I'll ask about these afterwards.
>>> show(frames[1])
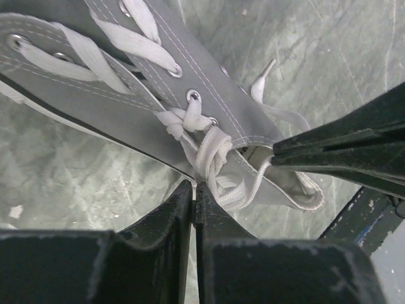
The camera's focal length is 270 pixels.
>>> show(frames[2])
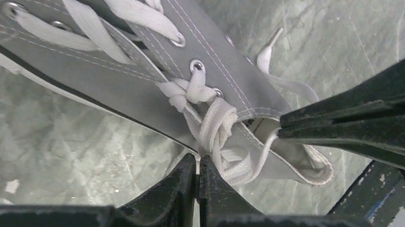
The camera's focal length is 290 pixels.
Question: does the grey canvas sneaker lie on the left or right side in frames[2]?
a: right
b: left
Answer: b

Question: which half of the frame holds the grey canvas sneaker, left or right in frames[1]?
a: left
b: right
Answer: a

